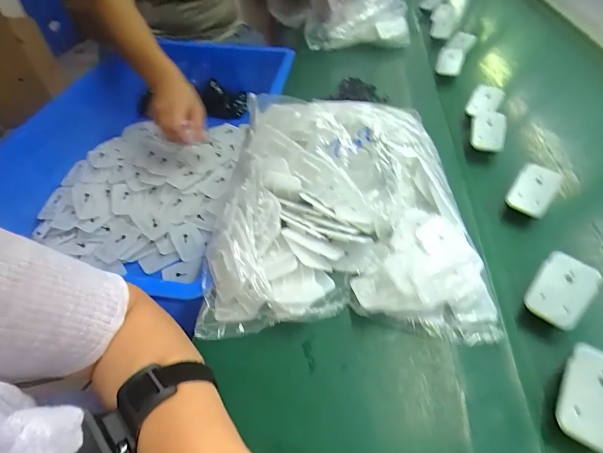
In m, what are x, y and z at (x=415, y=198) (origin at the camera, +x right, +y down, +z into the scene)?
(0.132, -0.032, 0.388)

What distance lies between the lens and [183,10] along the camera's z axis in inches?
28.09

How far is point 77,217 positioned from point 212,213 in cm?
20.9

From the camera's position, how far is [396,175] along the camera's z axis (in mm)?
388

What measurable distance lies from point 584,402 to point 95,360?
37.8 cm

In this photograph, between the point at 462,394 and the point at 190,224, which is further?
the point at 190,224

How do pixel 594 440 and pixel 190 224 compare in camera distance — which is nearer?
pixel 594 440

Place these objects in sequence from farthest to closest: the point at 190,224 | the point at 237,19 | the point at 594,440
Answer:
the point at 237,19, the point at 190,224, the point at 594,440

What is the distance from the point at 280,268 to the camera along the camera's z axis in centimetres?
33.9

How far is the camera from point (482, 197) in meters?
0.455

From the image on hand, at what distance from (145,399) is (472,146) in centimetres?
47.9

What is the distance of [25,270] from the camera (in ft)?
0.691

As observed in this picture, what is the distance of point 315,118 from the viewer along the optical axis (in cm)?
42.8

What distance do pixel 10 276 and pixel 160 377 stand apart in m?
0.117

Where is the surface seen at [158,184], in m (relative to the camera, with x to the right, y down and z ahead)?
(-0.250, -0.073, 0.586)

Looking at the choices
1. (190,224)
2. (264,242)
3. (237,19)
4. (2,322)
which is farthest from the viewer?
(237,19)

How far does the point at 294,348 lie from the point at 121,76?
2.065ft

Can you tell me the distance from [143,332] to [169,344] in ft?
0.077

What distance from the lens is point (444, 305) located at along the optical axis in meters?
0.317

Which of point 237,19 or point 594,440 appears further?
point 237,19

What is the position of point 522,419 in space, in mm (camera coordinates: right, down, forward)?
(176, 154, 267)

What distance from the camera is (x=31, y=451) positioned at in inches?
7.11

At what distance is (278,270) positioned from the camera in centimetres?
33.8
